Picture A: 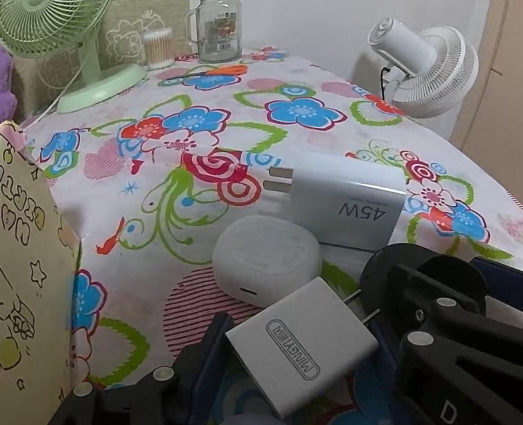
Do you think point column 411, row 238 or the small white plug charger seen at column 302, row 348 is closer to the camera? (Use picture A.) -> the small white plug charger seen at column 302, row 348
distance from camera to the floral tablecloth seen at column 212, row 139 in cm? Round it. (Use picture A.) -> about 25 centimetres
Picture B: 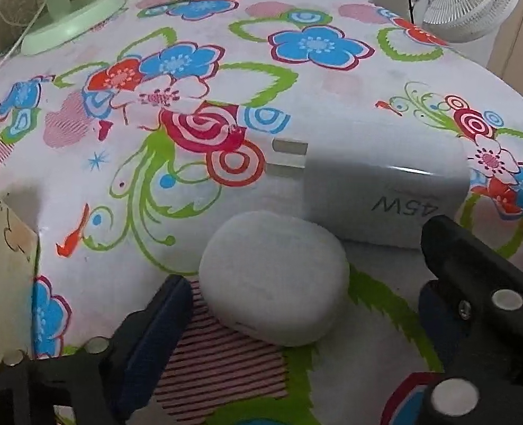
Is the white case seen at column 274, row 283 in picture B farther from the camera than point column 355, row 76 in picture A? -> no
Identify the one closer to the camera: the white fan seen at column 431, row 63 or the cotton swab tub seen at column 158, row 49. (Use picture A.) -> the cotton swab tub
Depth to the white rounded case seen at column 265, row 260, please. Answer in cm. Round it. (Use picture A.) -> about 13 centimetres
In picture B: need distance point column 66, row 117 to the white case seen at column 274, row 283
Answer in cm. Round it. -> about 20 centimetres
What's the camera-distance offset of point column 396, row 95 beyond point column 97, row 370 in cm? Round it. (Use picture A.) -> about 53 centimetres
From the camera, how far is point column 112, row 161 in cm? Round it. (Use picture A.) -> about 23 centimetres
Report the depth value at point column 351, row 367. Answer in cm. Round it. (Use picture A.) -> about 9 centimetres
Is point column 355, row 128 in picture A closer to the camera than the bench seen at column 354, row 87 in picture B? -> no
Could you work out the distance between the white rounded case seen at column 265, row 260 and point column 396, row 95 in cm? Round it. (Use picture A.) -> about 69 centimetres
